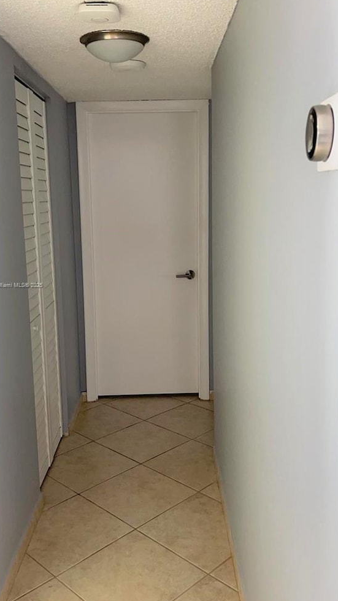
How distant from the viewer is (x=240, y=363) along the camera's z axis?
2.06 m

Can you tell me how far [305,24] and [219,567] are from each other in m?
2.11

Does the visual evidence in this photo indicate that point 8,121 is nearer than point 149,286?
Yes

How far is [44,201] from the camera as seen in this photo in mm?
3235

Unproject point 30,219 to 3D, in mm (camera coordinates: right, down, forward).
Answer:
(-698, -411, 2843)

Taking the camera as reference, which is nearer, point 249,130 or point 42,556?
point 249,130

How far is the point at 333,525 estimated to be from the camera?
961 millimetres

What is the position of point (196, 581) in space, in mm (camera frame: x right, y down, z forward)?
(110, 1123, 2302)

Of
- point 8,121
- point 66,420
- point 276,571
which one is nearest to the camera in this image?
point 276,571

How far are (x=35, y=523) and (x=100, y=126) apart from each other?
8.68ft

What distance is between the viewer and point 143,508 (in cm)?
285

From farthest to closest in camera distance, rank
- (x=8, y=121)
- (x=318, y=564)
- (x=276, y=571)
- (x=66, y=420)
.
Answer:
(x=66, y=420)
(x=8, y=121)
(x=276, y=571)
(x=318, y=564)

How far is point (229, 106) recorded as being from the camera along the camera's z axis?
2214mm

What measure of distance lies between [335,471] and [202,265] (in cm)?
325

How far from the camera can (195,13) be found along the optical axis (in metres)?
2.03

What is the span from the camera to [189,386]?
437 cm

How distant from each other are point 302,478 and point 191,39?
191 cm

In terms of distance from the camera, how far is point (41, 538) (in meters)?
2.61

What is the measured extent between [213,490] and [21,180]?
1.85m

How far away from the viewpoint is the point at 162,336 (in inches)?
169

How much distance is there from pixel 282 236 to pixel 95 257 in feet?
9.79

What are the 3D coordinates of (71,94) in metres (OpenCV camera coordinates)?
(-0.63, -1.33, 3.61)

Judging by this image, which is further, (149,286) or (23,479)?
(149,286)
